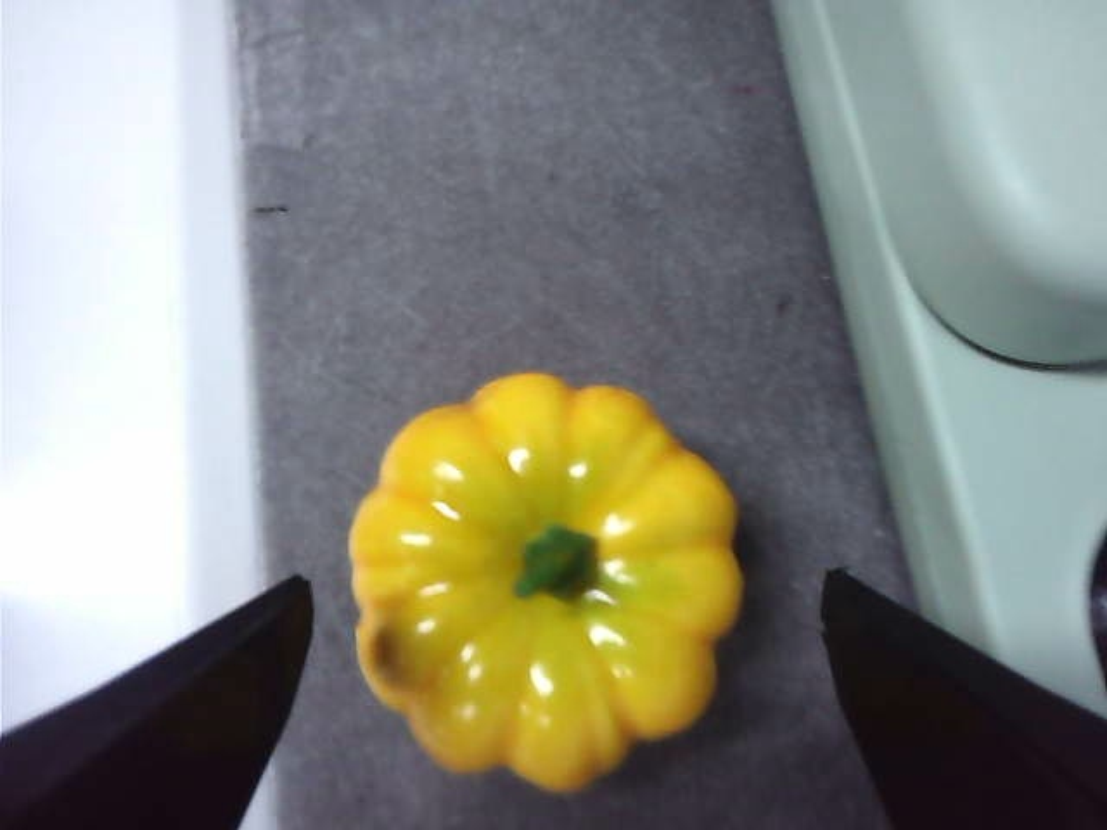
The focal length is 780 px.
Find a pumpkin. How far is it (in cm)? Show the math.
Location: (545, 569)
Opposite edges: (349, 543), (733, 617)
Size in the image = √((733 - 349)² + (617 - 543)²) = 391 px
Real size ≈ 7.0 cm
Depth = focal length · real size / size in the image = 780 · 7.0 / 391 = 14.0 cm
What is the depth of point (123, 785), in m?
0.079
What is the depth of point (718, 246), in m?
0.218
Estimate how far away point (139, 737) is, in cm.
8.1
